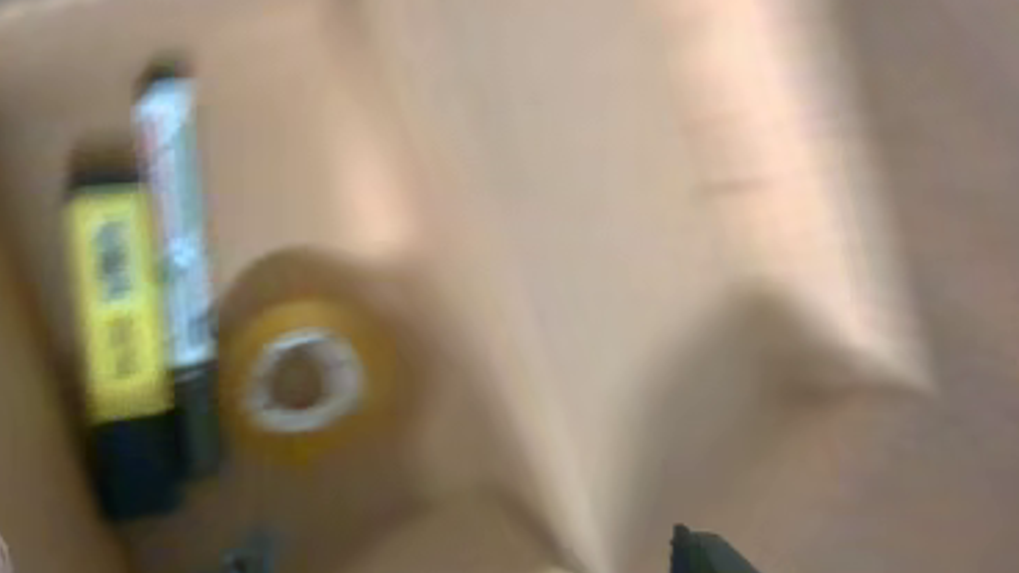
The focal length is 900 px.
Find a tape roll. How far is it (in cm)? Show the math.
Location: (308, 364)
Edge pixels: (222, 380), (394, 380)
Apparent span = 394 - 222 = 172 px
Real span: about 6.1 cm
Depth = focal length * real span / apparent span = 900 * 6.1 / 172 = 31.9 cm
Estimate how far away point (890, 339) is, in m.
0.305
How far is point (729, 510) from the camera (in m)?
0.270
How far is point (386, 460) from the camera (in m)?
0.331
